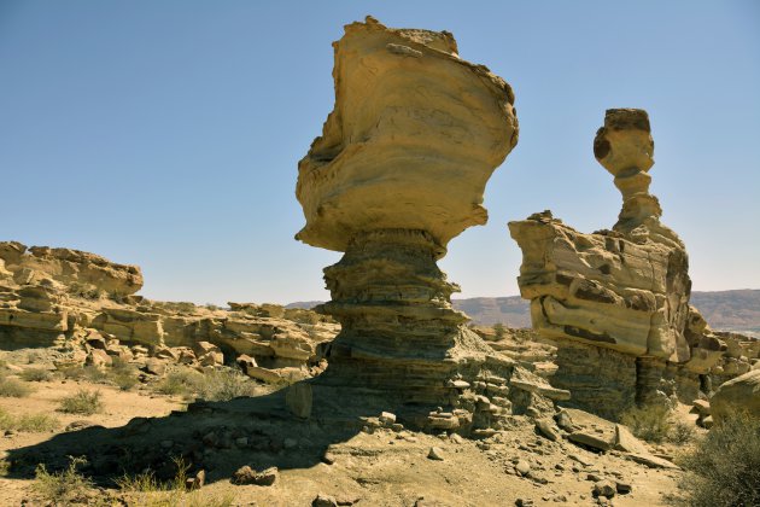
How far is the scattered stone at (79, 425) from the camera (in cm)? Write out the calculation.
Edges: (64, 428), (93, 423)
Actual span ≈ 35.9 cm
Span in the image = √((93 - 64)² + (428 - 423)²) = 29 px
Focal length ≈ 510 px
Distance from the camera = focal length × actual span / span in the image = 510 × 35.9 / 29 = 631.3 cm
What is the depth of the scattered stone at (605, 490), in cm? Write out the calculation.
Edges: (592, 489), (616, 489)
Actual span ≈ 27.2 cm
Span in the image = 616 - 592 = 24 px
Distance from the camera = focal length × actual span / span in the image = 510 × 27.2 / 24 = 578.0 cm
